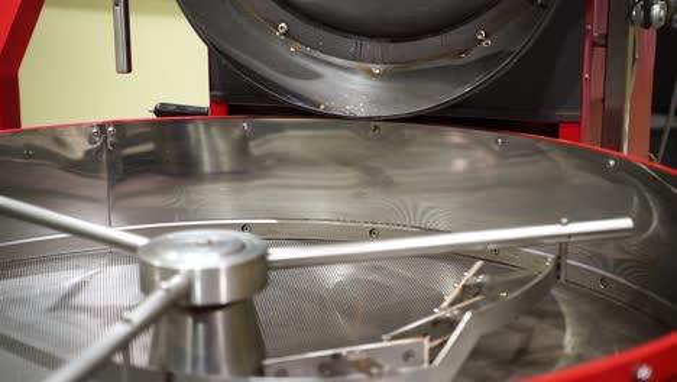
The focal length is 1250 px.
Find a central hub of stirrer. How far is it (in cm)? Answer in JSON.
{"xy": [209, 301], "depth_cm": 95.4}
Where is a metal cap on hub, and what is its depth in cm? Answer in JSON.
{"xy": [207, 265], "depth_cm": 95.0}
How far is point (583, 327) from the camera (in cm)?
120.5
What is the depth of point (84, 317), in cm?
124.4
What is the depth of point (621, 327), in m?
1.199
